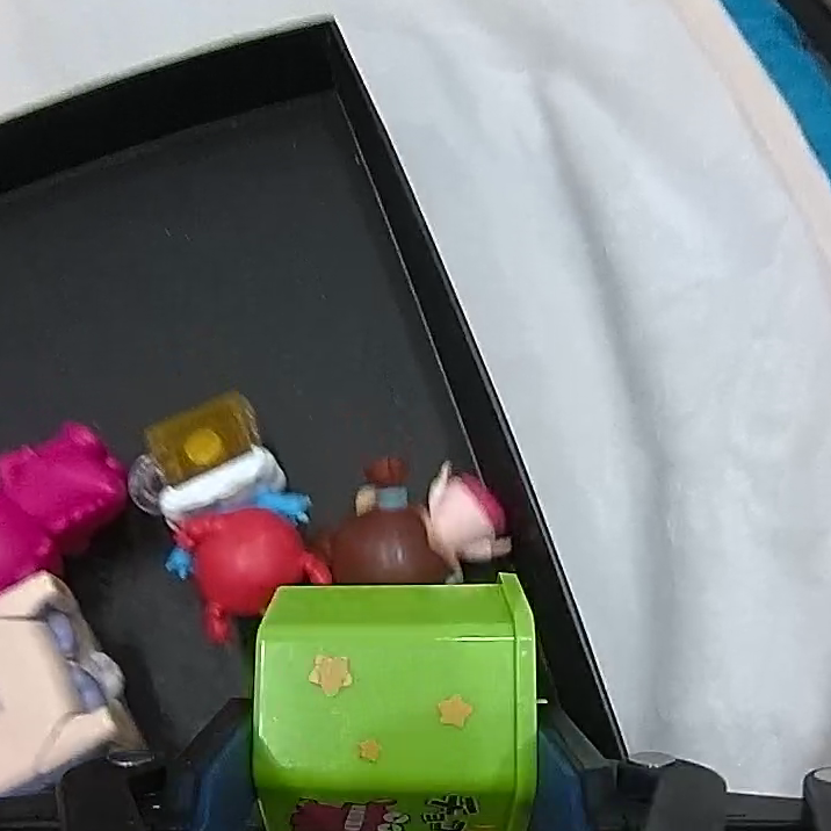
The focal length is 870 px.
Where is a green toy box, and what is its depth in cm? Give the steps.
Location: (391, 698)
Endpoints: (254, 717), (535, 717)
Span in pixels = 535 − 254 = 281 px
Actual span ≈ 4.2 cm
Depth = focal length × actual span ÷ span in pixels = 870 × 4.2 ÷ 281 = 13.0 cm
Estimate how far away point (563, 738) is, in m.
0.12
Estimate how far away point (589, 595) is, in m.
0.21
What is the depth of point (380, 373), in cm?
24.0
